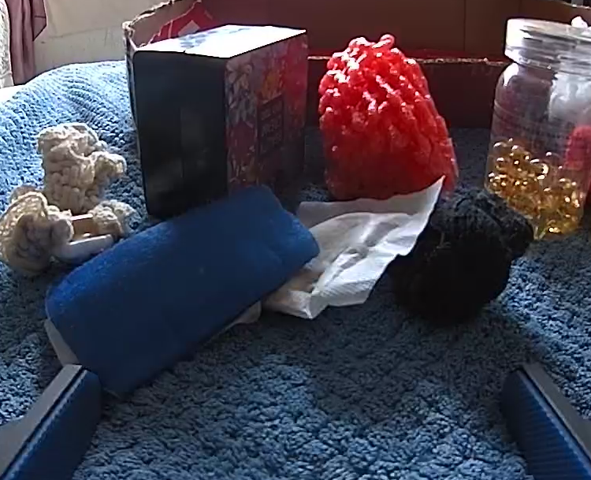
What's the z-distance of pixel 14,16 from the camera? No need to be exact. The depth is 165 cm.
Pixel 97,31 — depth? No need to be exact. 177 cm, roughly.
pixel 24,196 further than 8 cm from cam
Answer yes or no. Yes.
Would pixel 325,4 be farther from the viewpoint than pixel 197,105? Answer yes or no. Yes.
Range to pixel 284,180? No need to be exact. Approximately 20 cm.
